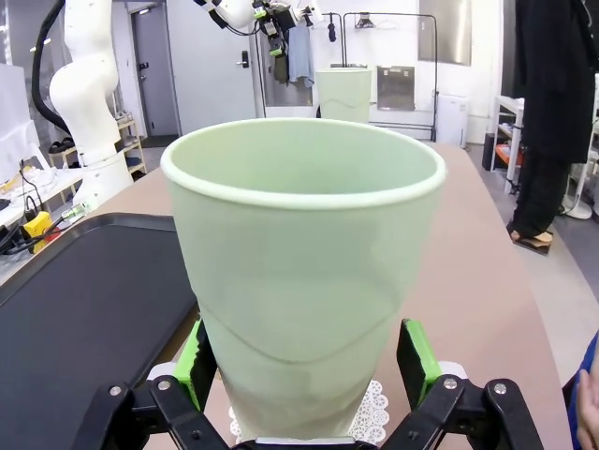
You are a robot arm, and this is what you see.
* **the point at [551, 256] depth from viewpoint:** 65.5 in
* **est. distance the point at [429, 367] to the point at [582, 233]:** 102.3 in
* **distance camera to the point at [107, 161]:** 25.4 in
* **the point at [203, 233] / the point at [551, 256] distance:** 87.0 in
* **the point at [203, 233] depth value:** 2.7 in
